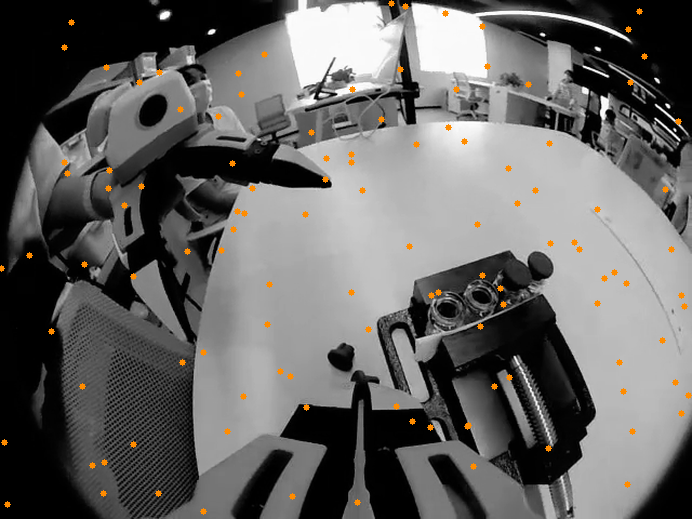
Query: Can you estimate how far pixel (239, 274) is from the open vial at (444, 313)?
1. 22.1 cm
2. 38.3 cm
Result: 1.
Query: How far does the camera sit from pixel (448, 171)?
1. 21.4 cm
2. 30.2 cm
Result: 2.
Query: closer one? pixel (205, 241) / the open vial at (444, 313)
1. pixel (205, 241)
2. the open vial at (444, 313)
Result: 2.
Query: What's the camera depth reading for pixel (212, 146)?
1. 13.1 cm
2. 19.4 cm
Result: 1.
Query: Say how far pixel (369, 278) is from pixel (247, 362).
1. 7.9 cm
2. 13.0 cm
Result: 2.
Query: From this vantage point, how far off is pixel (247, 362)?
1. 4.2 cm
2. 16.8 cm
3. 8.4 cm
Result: 2.
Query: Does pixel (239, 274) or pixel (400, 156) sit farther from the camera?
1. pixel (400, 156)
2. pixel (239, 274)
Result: 1.
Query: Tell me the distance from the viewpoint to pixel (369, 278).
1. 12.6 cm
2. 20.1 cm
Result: 2.
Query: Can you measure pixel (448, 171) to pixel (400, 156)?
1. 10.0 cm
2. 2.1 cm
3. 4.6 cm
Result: 1.
